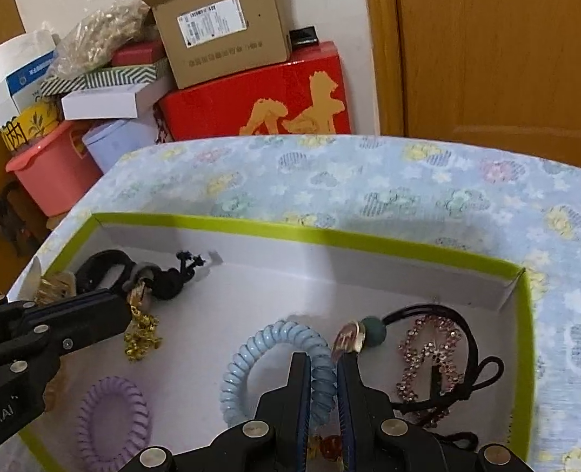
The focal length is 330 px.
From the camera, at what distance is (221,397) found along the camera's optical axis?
0.426ft

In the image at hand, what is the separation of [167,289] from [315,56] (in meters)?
0.608

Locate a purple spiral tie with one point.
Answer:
(112, 426)

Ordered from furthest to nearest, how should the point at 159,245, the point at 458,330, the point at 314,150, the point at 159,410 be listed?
the point at 314,150 → the point at 159,245 → the point at 159,410 → the point at 458,330

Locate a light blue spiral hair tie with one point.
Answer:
(264, 366)

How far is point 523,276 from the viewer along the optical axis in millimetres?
109

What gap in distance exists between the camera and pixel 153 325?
17.0 cm

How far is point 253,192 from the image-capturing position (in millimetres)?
243

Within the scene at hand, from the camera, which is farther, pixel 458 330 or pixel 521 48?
pixel 521 48

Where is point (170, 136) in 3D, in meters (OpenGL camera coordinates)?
(-0.284, 0.240, -0.727)

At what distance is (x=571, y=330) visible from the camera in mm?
113

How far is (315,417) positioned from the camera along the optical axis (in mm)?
111

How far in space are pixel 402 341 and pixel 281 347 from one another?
5.5 cm

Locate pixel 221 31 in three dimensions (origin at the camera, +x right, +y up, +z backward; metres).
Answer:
(-0.145, 0.417, -0.572)

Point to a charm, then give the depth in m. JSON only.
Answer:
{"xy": [431, 350], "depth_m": 0.118}

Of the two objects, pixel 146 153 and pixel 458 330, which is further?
pixel 146 153

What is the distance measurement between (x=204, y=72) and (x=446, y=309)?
684 millimetres

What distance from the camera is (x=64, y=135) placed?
633 millimetres

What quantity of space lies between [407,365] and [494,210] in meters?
0.120

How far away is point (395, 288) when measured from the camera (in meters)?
0.150
